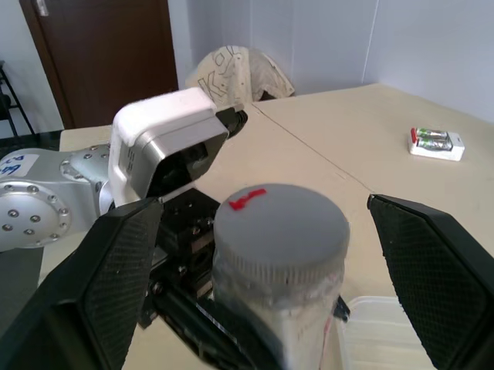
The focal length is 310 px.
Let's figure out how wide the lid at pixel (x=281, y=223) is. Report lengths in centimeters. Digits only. 4.1
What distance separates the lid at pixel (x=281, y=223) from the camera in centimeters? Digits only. 9.6
